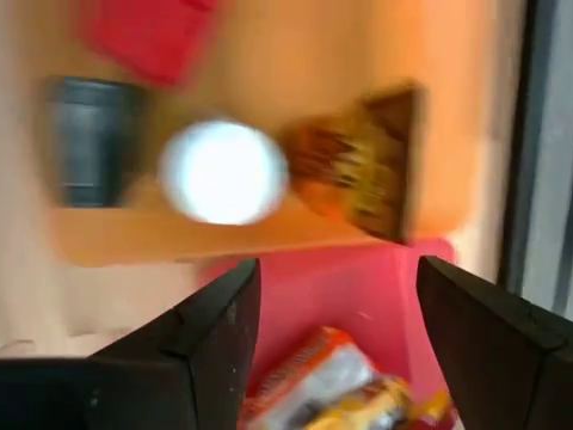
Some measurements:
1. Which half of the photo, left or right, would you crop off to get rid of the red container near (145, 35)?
Left.
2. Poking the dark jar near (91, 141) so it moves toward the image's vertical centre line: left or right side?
Left.
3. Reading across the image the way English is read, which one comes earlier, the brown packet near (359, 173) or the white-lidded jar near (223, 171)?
The white-lidded jar.
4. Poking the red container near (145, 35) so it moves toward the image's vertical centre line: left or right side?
Left.
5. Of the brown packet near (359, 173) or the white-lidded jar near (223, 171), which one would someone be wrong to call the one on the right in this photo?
The white-lidded jar.
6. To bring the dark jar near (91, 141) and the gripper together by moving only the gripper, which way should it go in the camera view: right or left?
Left.
